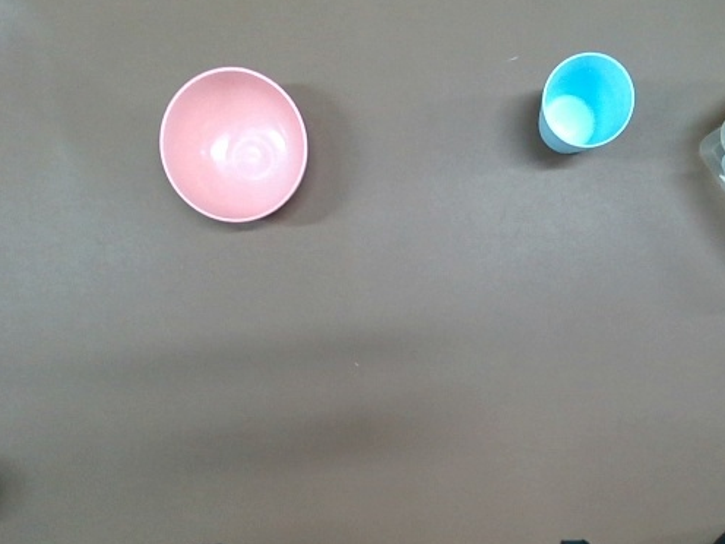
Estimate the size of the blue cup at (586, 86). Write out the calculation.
True size ~ 8.9 cm
Opposite edges: (586, 53), (586, 148)
Size in the image = 148 - 53 = 95 px
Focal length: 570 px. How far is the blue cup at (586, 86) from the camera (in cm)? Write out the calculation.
Depth = focal length * true size / size in the image = 570 * 8.9 / 95 = 53.4 cm
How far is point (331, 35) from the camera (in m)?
0.540
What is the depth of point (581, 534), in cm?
60.1
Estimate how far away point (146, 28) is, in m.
0.544
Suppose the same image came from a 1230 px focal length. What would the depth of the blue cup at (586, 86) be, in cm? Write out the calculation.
Depth = focal length * true size / size in the image = 1230 * 8.9 / 95 = 115.2 cm
